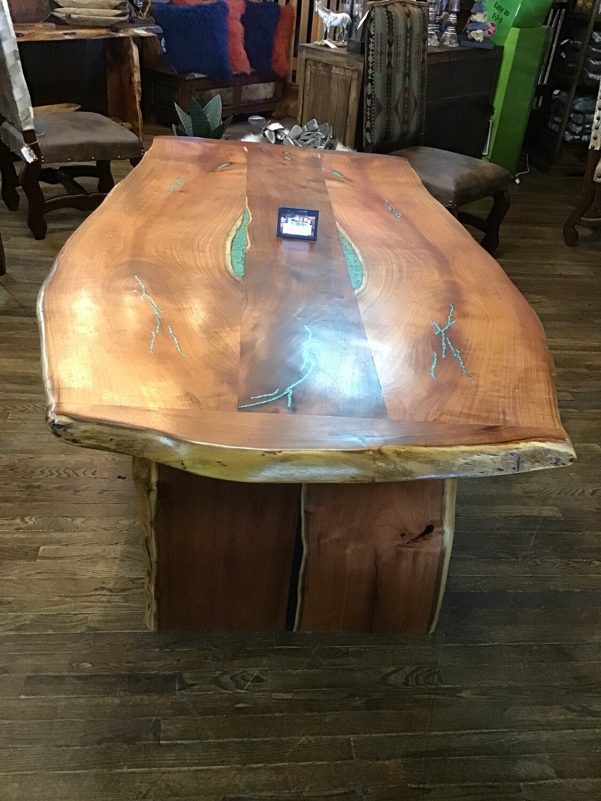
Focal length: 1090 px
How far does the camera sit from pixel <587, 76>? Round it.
7.2 m
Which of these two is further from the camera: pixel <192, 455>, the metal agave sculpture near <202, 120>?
The metal agave sculpture near <202, 120>
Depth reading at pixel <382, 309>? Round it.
2.9 m
